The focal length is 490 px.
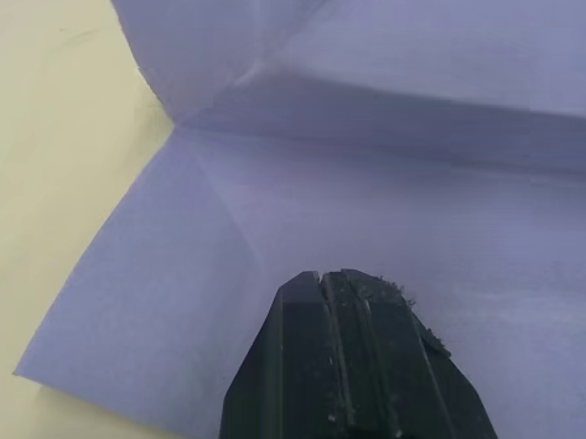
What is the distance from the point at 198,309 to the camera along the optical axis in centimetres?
9.4

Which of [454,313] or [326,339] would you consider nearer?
[326,339]

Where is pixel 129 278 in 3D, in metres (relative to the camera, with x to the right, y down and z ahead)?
(-0.032, 0.012, 0.096)

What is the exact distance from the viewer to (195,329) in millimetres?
91

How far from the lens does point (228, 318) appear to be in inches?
3.67

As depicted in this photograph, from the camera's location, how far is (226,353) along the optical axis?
89mm

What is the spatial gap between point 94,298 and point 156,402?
2.4 cm

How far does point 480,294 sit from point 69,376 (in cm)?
8.1

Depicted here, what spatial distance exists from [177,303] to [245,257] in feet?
0.056

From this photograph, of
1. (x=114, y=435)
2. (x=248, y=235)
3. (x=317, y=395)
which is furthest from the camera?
(x=248, y=235)

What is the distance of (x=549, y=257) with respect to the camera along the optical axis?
0.343ft

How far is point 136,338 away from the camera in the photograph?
8.9cm

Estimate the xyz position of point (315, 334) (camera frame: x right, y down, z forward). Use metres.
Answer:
(0.003, 0.015, 0.065)

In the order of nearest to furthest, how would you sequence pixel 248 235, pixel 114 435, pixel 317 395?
pixel 317 395, pixel 114 435, pixel 248 235

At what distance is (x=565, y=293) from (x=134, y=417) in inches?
3.49

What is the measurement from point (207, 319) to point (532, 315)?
2.59 inches

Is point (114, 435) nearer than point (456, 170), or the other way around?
point (114, 435)

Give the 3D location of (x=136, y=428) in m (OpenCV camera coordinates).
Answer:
(-0.027, 0.036, 0.082)

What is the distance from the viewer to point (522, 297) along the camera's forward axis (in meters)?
0.101

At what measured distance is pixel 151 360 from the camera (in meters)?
0.087

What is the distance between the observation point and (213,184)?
11.1 centimetres

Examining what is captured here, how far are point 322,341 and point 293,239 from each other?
0.043 m
